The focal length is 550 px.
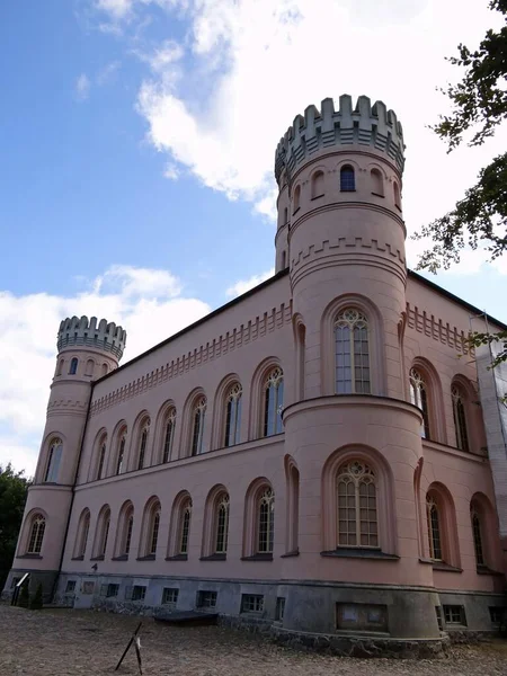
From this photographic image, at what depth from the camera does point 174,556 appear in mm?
20672

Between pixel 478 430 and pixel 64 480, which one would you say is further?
pixel 64 480

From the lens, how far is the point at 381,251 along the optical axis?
643 inches

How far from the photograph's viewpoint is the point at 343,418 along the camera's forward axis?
557 inches

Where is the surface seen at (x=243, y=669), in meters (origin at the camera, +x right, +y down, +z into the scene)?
(-0.17, 5.99, 9.96)

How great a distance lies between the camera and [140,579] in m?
21.7

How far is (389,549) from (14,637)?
9.45 m

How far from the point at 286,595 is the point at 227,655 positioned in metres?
2.29

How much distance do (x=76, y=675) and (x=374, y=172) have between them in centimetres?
1543

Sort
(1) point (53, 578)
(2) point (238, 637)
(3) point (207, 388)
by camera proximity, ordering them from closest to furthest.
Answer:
(2) point (238, 637) → (3) point (207, 388) → (1) point (53, 578)

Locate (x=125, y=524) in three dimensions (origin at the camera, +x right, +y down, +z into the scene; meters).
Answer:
(-5.80, 8.45, 25.03)

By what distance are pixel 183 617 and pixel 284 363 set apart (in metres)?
8.24

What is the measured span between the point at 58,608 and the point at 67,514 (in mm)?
6873

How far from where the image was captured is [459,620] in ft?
49.6

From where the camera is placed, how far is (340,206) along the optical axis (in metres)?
16.8

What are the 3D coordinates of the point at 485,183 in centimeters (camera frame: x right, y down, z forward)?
(461, -309, 1100)

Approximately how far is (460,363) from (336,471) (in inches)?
299

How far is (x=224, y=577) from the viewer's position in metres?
17.5

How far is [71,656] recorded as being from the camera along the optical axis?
10883mm

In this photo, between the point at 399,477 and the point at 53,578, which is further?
the point at 53,578

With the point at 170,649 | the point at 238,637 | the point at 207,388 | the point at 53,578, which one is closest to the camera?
the point at 170,649

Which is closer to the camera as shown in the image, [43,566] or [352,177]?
[352,177]

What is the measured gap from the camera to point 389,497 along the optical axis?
1353cm
